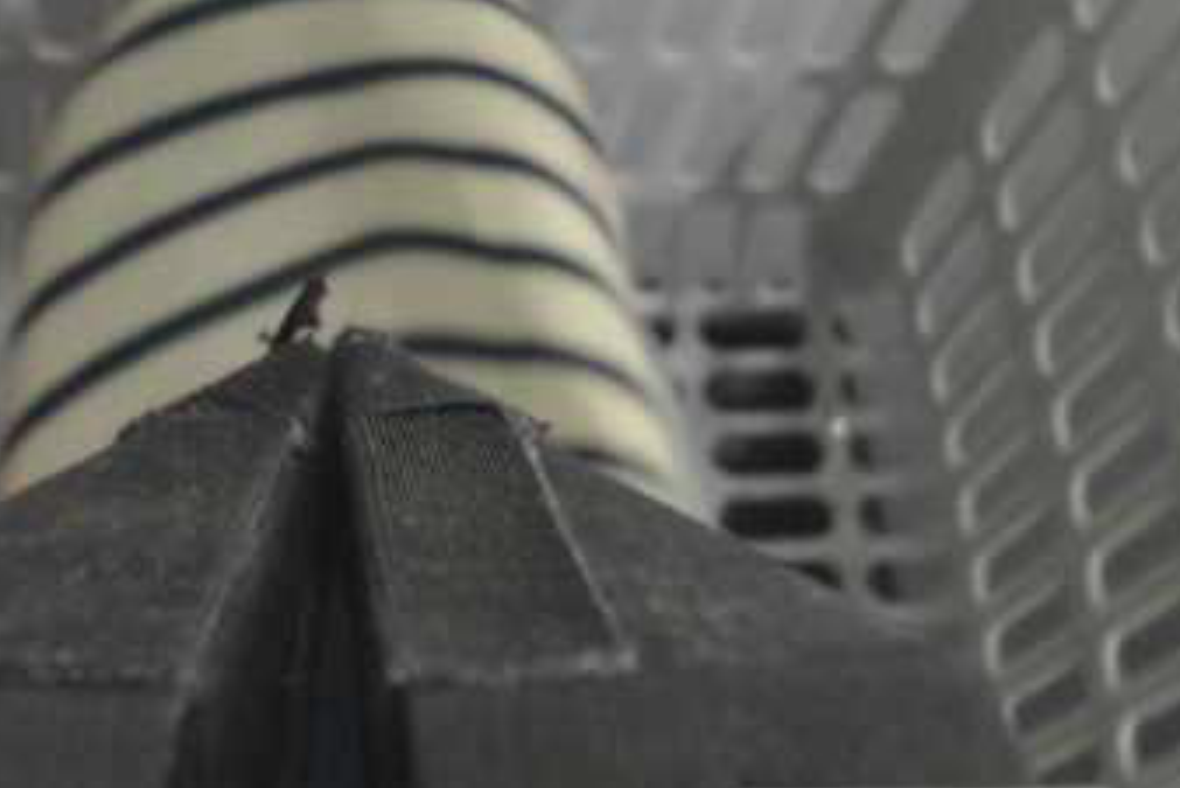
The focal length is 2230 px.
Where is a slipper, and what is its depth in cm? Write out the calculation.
Pixel: (320, 148)
Endpoints: (31, 196), (623, 216)
Size in pixels = √((623 - 31)² + (216 - 196)²) = 592 px
Real size ≈ 9.8 cm
Depth = focal length · real size / size in pixels = 2230 · 9.8 / 592 = 36.9 cm
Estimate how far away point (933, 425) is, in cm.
46.4
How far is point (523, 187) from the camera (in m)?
0.347
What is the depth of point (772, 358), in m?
0.479
